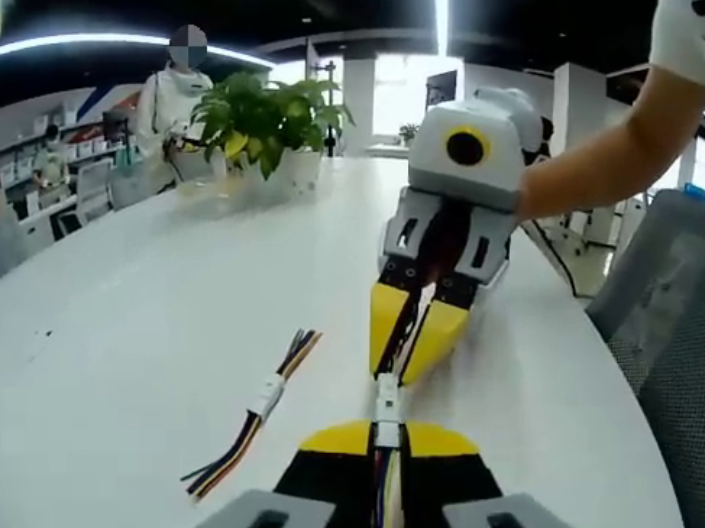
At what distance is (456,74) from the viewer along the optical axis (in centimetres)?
234.6

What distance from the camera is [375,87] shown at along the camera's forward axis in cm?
473.4

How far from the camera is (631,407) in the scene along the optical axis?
13.6 cm

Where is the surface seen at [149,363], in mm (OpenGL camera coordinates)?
(-174, -79, -207)

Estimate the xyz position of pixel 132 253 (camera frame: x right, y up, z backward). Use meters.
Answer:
(-0.396, 0.024, -0.443)

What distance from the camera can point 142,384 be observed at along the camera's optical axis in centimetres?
18.5

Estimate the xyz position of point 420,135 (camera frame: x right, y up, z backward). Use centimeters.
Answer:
(4.2, 8.4, -18.2)

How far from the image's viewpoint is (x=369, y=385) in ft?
0.642

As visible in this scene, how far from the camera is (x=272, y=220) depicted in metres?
0.556

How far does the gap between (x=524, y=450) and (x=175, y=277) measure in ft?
1.338

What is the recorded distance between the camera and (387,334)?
156mm

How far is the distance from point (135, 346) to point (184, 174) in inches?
46.29

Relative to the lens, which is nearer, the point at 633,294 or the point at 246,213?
the point at 633,294

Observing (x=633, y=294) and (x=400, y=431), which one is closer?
(x=400, y=431)

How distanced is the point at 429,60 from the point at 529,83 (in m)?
1.820

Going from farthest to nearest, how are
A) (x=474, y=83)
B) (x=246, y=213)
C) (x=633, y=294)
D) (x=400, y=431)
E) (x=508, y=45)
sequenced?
(x=474, y=83)
(x=508, y=45)
(x=246, y=213)
(x=633, y=294)
(x=400, y=431)

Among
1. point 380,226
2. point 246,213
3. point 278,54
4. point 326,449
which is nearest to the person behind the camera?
point 326,449

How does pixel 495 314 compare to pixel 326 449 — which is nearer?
pixel 326 449

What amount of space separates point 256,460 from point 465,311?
0.472ft

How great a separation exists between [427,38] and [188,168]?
16.457ft

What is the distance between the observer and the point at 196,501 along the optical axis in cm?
11.0

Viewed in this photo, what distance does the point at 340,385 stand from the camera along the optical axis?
196 millimetres

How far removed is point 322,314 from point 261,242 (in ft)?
0.729
